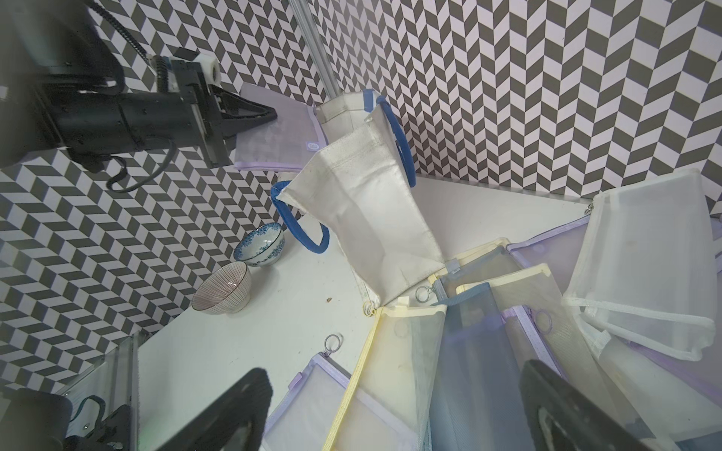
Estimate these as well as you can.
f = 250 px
How far does the spot at (x=121, y=169) lie from the point of view of this shot? In inches, please.
=> 18.7 in
Find the canvas bag and give the pixel.
=> (x=363, y=203)
How far off is the lilac pencil pouch at (x=276, y=144) from whoever took this picture? In inches, please.
=> 13.4 in
